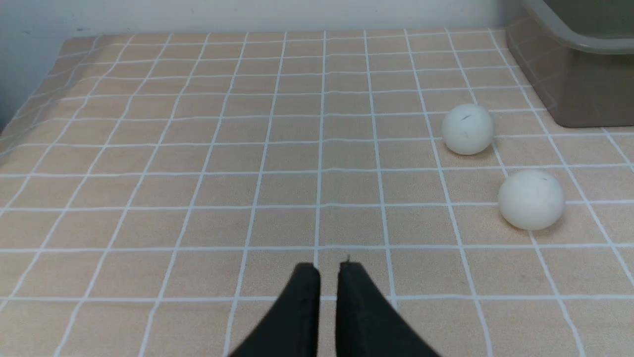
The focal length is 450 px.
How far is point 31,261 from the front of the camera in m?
0.284

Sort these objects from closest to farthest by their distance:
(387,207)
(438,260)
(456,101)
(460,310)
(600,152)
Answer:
(460,310), (438,260), (387,207), (600,152), (456,101)

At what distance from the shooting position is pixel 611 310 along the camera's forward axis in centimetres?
25.0

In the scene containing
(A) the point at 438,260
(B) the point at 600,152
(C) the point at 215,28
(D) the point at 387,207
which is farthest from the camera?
(C) the point at 215,28

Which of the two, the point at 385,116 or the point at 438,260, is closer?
the point at 438,260

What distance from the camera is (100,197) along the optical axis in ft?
1.070

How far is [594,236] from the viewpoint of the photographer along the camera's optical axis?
0.948 ft

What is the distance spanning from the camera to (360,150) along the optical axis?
0.361 meters

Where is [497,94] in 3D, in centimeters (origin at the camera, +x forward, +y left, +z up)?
(41.6, -16.5, 8.3)

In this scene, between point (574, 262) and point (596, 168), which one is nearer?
point (574, 262)

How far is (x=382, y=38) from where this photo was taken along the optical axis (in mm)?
509

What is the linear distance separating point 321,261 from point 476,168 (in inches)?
5.75

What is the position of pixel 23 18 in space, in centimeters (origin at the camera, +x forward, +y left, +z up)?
(52.2, 34.5, 19.4)

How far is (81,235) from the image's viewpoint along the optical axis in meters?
0.300

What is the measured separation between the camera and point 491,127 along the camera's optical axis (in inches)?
13.35

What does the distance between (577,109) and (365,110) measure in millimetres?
170

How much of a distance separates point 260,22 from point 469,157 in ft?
1.024

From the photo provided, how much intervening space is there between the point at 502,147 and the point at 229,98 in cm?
24.6

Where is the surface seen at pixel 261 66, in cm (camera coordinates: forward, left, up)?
(46.6, 6.0, 12.3)

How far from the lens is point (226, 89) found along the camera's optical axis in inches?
17.05

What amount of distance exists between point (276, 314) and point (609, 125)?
0.386 metres

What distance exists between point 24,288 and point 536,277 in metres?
0.306

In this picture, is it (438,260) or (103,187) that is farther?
(103,187)
